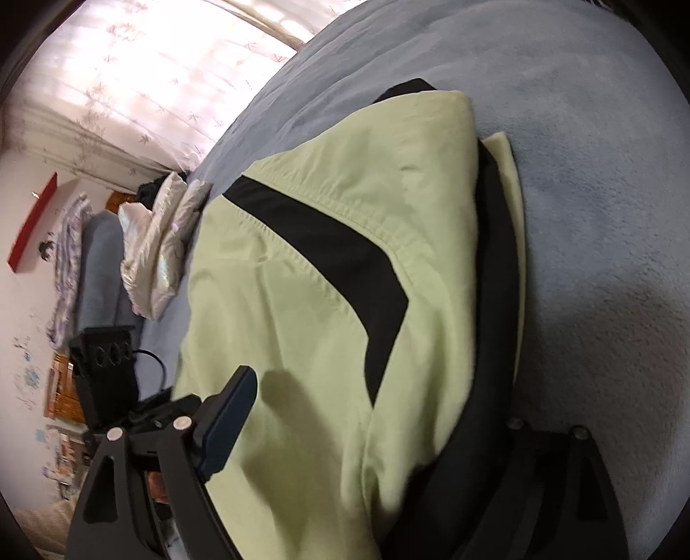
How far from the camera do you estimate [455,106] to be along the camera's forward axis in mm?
95

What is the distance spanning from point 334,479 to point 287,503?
0.101 ft

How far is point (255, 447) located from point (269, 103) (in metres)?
0.661

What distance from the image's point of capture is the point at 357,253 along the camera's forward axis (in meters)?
0.120

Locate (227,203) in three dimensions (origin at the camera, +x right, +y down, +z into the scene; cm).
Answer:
(-10.8, -8.5, 21.3)

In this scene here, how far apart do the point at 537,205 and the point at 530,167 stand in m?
0.021

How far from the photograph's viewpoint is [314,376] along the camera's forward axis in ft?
0.387

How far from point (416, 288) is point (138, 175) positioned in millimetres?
1896

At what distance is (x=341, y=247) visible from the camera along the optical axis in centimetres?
12.7

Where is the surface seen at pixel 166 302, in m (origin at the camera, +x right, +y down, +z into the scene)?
(-0.443, 0.014, 0.542)

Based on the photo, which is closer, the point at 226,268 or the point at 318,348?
the point at 318,348

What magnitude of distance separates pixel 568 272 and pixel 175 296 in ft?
2.071

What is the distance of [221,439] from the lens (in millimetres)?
77

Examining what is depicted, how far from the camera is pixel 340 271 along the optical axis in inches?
4.87

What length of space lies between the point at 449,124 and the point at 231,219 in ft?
0.585

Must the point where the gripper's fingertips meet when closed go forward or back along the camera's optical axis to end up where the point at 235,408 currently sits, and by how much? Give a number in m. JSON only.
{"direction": "back", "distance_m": 0.037}

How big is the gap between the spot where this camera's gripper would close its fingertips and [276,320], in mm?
47

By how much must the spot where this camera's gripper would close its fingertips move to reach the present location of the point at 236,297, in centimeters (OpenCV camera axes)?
(-7.1, -3.6, 3.0)

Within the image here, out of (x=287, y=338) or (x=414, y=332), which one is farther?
(x=287, y=338)

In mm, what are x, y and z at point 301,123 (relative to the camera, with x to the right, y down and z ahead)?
(-58, -225, 287)

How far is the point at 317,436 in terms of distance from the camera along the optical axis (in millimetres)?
106

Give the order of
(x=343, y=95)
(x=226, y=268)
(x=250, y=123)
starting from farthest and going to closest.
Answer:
(x=250, y=123)
(x=343, y=95)
(x=226, y=268)

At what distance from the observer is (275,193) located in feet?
0.559

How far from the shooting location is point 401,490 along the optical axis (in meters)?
0.070

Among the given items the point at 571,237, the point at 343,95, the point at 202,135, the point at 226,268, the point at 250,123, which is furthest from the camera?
the point at 202,135

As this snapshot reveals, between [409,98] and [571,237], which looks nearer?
[571,237]

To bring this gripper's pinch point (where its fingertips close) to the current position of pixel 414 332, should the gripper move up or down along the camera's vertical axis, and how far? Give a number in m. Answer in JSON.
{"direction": "up", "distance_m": 0.025}
